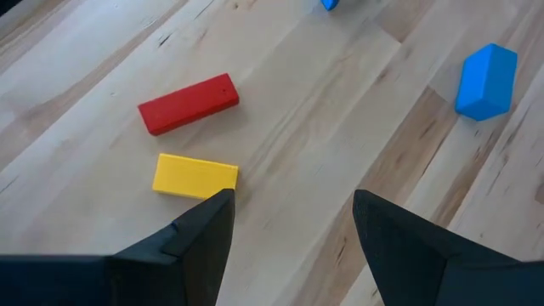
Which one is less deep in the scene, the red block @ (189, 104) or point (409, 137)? the red block @ (189, 104)
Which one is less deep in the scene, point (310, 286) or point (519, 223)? point (310, 286)
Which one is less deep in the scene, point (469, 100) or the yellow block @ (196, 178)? the yellow block @ (196, 178)
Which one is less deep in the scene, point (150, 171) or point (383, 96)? point (150, 171)
